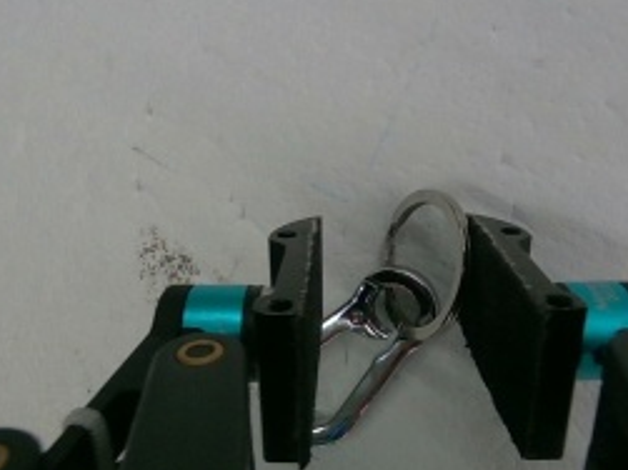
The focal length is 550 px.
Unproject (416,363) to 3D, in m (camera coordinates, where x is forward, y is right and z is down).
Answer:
(0.118, 0.023, 0.028)

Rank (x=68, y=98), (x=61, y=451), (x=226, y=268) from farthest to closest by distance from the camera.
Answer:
(x=68, y=98)
(x=226, y=268)
(x=61, y=451)

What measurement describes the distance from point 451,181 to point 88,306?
0.106 m

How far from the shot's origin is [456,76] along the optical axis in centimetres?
11.7

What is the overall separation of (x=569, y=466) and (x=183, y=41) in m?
0.136

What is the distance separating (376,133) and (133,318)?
8.2 centimetres

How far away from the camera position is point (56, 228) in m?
0.163

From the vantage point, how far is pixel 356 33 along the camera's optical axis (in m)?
0.127

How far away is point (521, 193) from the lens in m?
0.110

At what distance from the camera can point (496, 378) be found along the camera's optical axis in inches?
3.20

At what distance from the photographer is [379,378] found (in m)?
0.120

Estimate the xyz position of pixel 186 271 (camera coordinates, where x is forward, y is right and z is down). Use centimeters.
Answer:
(14.4, -3.3, 1.0)

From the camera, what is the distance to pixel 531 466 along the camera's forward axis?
0.353ft

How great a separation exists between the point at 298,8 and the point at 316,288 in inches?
3.02

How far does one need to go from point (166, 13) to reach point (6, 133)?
0.218 ft

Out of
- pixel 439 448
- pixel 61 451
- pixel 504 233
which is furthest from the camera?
pixel 439 448

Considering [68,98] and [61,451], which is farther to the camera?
[68,98]

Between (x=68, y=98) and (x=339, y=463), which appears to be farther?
(x=68, y=98)

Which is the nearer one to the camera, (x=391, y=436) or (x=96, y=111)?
(x=391, y=436)

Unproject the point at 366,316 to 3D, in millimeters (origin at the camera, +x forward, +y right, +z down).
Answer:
(121, 12, 18)

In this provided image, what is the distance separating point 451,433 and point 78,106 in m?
0.134

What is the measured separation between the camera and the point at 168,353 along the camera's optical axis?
2.75 inches

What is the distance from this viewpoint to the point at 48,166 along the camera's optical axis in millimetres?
165
